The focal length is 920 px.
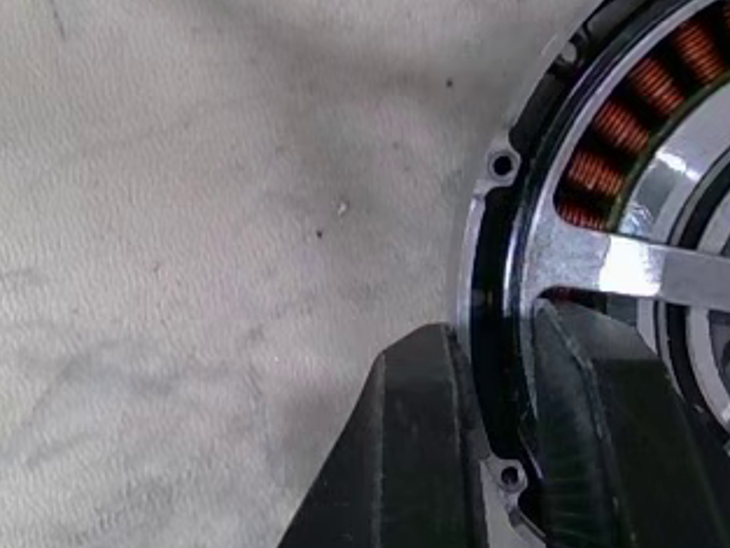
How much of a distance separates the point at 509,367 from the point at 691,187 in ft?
0.10

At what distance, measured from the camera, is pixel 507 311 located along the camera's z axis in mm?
104

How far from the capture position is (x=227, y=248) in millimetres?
123

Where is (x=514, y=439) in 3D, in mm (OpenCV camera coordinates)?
(18, 19, 107)

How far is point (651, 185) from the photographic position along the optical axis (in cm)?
10.4

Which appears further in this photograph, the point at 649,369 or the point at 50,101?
the point at 50,101

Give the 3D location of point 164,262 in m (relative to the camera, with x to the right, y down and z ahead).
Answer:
(-0.026, -0.002, 0.122)

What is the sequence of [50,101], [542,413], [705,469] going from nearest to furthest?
1. [705,469]
2. [542,413]
3. [50,101]

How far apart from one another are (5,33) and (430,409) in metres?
0.08

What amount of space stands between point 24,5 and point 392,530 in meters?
0.09

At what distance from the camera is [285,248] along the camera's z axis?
0.407 feet

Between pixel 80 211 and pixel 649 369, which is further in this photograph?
pixel 80 211

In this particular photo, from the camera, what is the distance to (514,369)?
0.345 feet

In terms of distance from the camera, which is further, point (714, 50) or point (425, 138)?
point (425, 138)

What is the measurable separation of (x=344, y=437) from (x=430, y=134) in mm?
61

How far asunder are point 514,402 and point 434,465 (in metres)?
0.04

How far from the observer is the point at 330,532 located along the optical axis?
67mm

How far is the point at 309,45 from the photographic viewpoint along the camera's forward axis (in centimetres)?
12.5

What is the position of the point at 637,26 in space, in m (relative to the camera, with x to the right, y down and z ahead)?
(0.031, -0.028, 0.102)

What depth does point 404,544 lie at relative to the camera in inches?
2.52

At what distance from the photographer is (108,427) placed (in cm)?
12.2

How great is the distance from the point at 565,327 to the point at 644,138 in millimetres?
27

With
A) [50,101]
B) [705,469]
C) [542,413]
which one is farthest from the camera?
[50,101]
